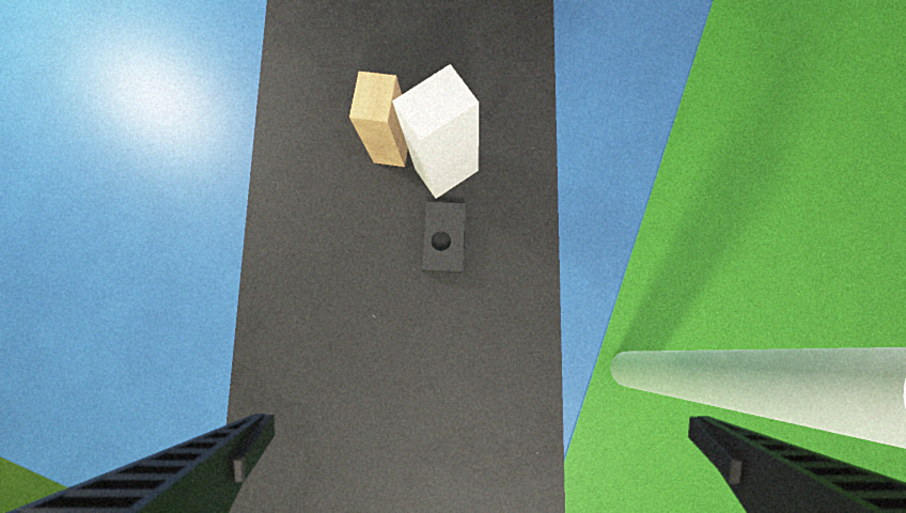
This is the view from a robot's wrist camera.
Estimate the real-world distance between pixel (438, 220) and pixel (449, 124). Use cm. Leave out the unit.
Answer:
13
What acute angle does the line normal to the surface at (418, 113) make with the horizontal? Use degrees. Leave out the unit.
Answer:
90
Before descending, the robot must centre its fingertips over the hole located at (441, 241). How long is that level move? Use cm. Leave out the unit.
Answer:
12
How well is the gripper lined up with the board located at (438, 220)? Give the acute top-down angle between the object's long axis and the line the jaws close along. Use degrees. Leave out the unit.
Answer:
87
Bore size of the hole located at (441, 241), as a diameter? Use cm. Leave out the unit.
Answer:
2
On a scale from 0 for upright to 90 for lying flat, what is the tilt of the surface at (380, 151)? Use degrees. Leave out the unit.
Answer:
0
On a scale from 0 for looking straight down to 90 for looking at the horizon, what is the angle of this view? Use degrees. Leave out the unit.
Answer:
11
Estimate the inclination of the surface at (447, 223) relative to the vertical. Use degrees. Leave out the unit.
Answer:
90
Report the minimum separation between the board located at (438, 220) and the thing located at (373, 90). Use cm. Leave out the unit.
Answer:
4
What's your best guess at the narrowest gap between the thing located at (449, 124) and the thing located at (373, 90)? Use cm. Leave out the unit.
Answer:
1
